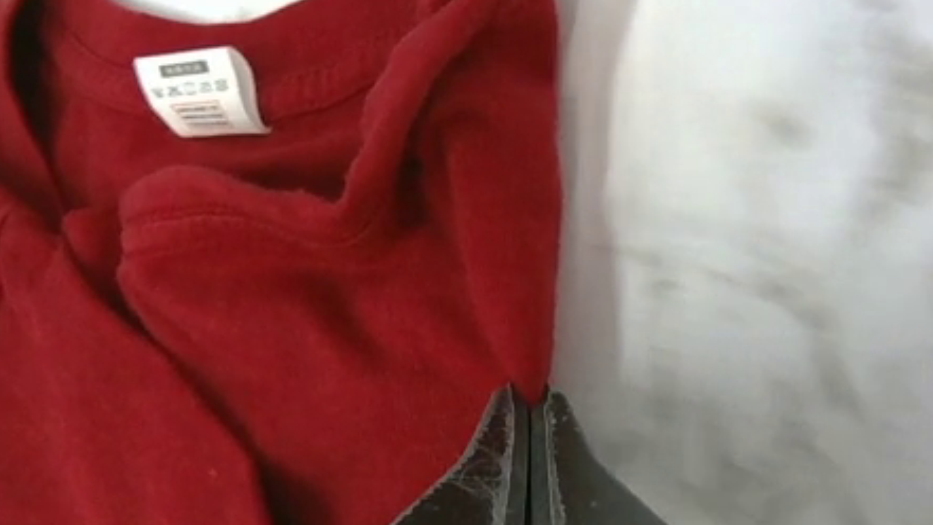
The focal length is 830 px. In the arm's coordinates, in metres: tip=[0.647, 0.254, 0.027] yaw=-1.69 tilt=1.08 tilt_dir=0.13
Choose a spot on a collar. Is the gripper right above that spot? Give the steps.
Collar: pixel (295, 62)
Spot straight below the gripper: (546, 412)
Offset right in the picture ≈ -0.058 m
Offset up in the picture ≈ 0.077 m
Picture right, in the arm's axes = (cos(yaw), sin(yaw)) = (cos(-1.69), sin(-1.69)) = (-0.119, -0.993)
Picture up, in the arm's axes = (-sin(yaw), cos(yaw)) = (0.993, -0.119)
Move = offset right × picture right + offset up × picture up = -0.058 × (-0.119, -0.993) + 0.077 × (0.993, -0.119) = (0.083, 0.048) m
New position = tip + move = (0.647, 0.254) + (0.083, 0.048) = (0.730, 0.302) m
Distance to move = √(0.083² + 0.048²) = 0.096 m
Lined up (within 0.02 m)? 0.096 ≥ 0.02, so no
